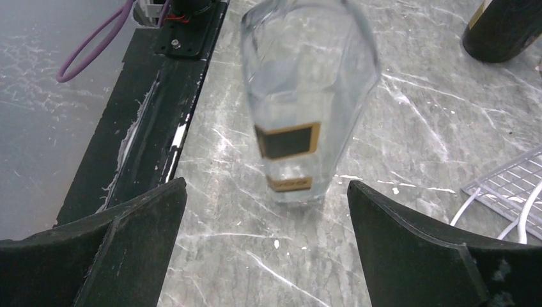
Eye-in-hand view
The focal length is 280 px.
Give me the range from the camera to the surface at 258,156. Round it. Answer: Around 33cm.
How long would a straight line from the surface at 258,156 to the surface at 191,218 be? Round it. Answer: Close to 10cm.
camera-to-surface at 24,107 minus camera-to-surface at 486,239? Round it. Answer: by 31cm
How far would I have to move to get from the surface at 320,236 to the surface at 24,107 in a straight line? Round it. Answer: Roughly 43cm.
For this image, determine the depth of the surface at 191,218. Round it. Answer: Depth: 31cm.
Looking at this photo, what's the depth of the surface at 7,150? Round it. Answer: Estimated at 36cm.
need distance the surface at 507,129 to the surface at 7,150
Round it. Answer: Around 62cm.
